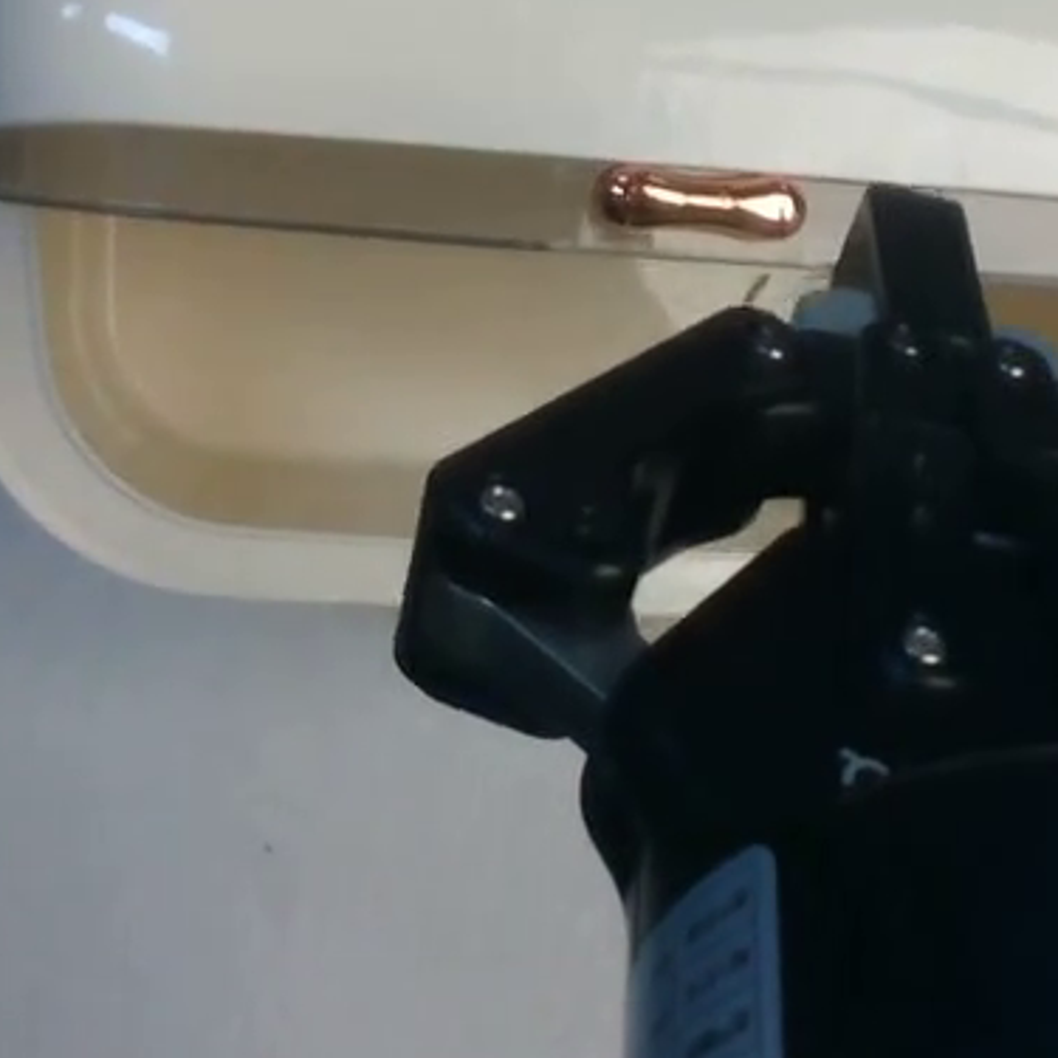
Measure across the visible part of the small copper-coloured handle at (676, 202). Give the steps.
True span ≈ 4.4 cm
Endpoints: (595, 197), (804, 210)
Span in the image = sqrt((804 - 595)^2 + (210 - 197)^2) = 209 px
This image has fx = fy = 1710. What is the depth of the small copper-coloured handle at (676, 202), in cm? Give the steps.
Distance from the camera = focal length * true span / span in the image = 1710 * 4.4 / 209 = 36.0 cm
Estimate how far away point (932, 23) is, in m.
0.364
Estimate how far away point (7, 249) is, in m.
0.458
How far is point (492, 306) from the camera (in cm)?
61.5
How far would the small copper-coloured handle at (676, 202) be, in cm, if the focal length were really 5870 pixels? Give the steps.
Distance from the camera = focal length * true span / span in the image = 5870 * 4.4 / 209 = 123.6 cm
